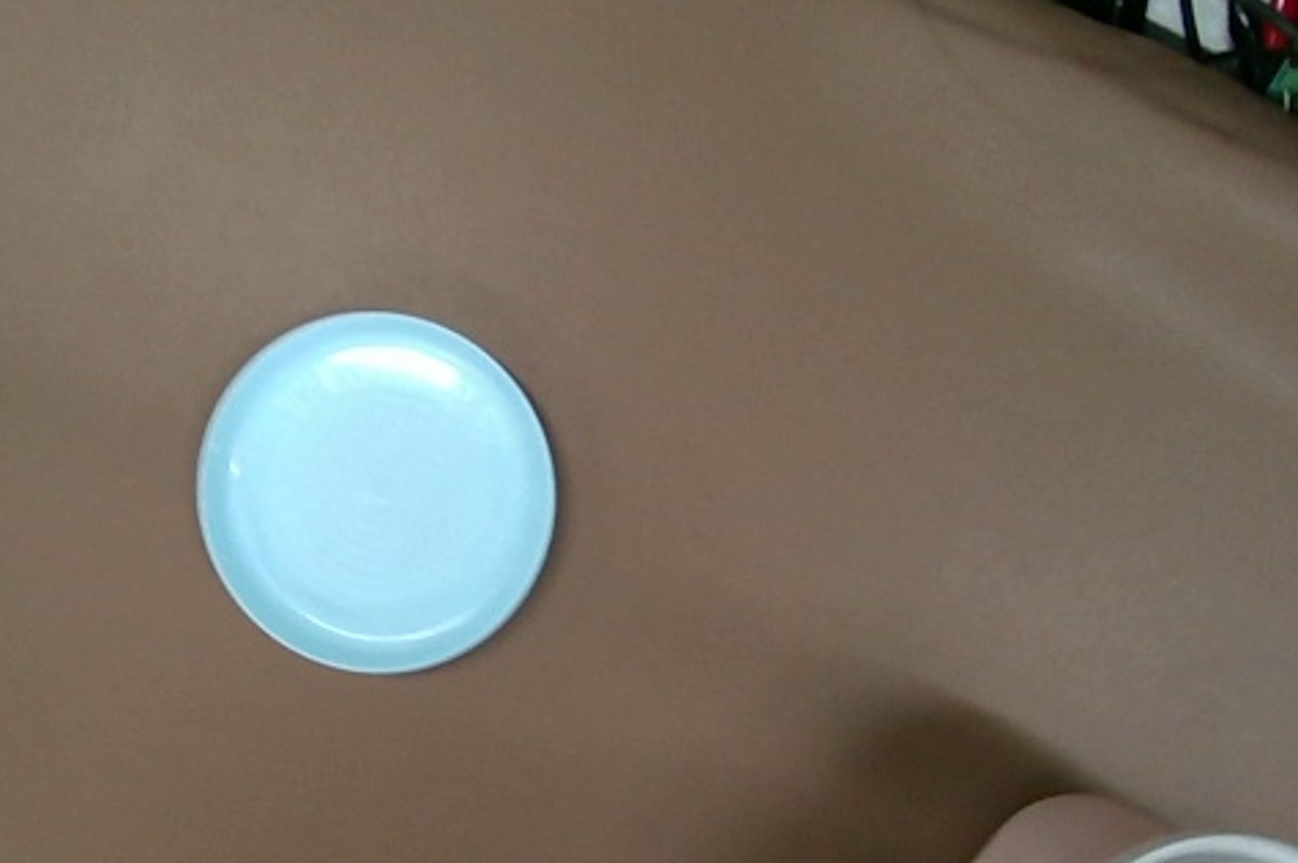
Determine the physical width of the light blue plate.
18.8 cm.
